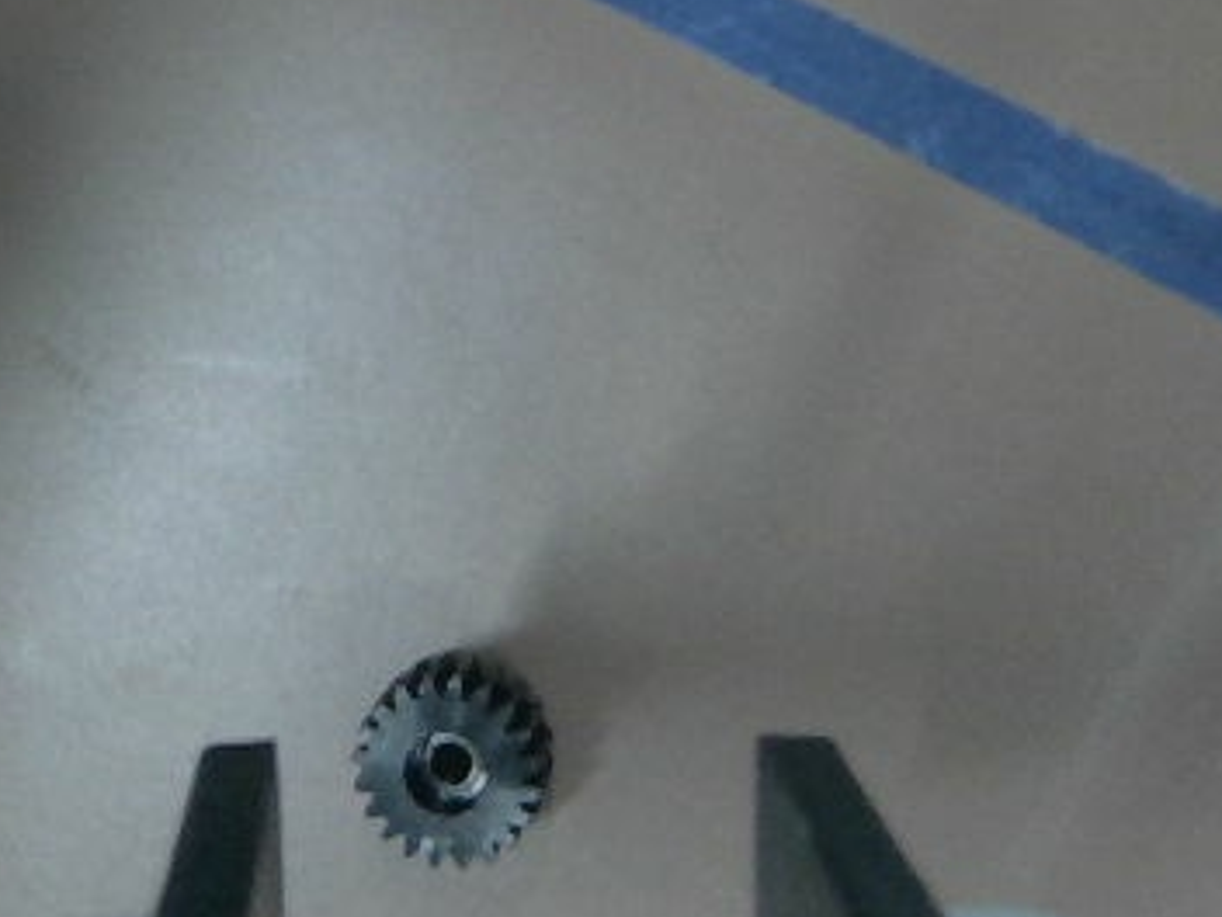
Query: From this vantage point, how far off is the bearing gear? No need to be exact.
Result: 19 centimetres.
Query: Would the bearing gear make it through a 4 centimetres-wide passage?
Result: Yes.
